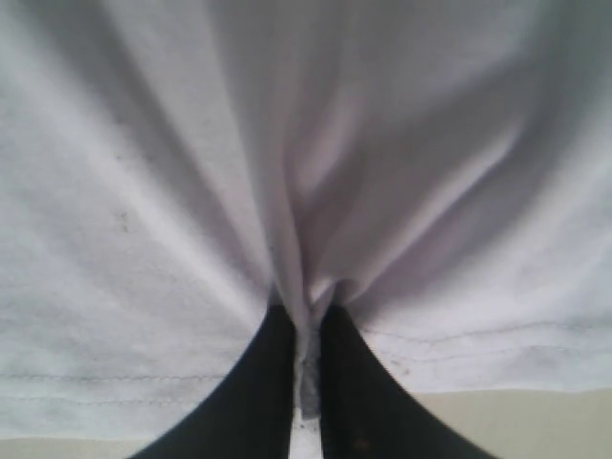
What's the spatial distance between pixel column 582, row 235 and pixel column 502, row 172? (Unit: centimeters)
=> roughly 2.9 centimeters
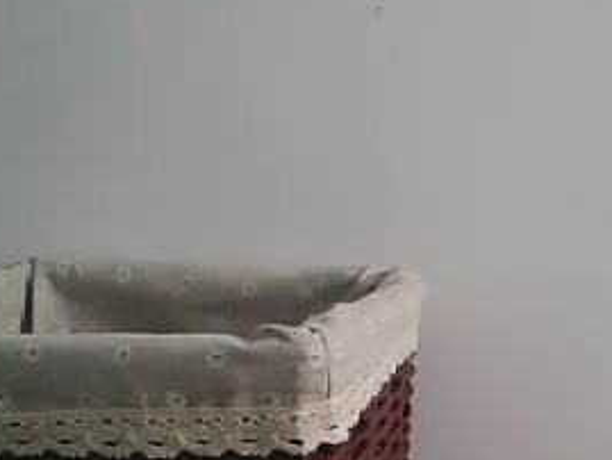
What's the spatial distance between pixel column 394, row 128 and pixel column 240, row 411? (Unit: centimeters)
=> roughly 25.8 centimeters
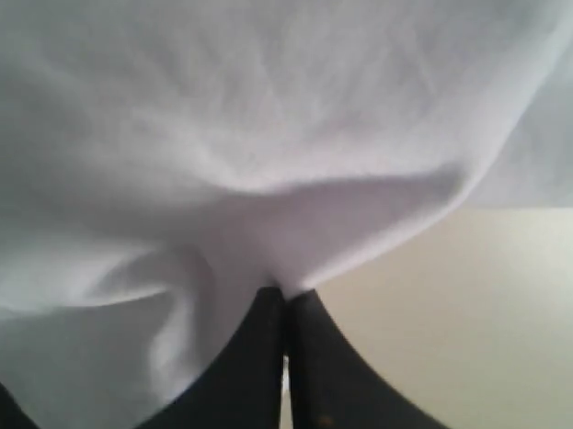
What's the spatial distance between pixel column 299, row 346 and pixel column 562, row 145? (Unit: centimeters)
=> roughly 13.0 centimeters
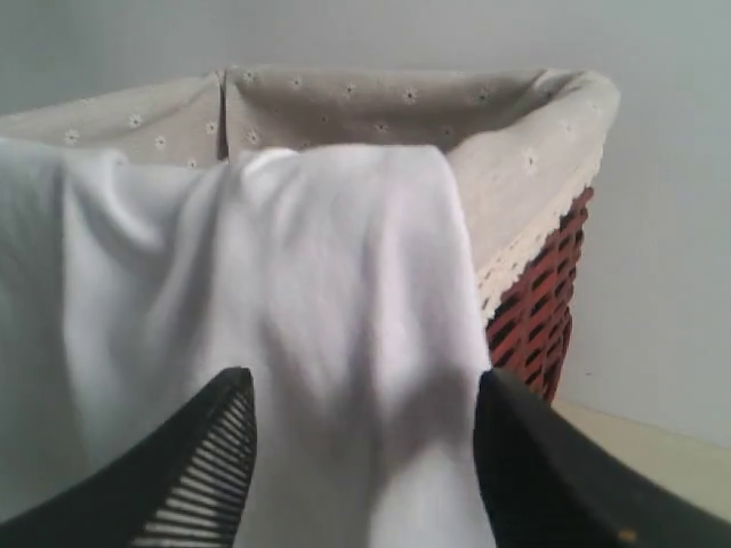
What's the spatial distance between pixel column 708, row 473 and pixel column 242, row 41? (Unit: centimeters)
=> roughly 59.6 centimeters
